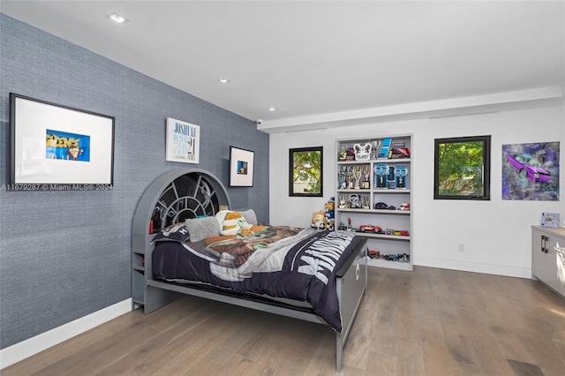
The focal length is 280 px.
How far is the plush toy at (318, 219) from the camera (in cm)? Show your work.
Opposite edges: (318, 211), (318, 228)
Real size ≈ 31.5 cm
Size in pixels = 228 - 211 = 17 px
Distance from the camera = focal length * real size / size in pixels = 280 * 31.5 / 17 = 518.8 cm
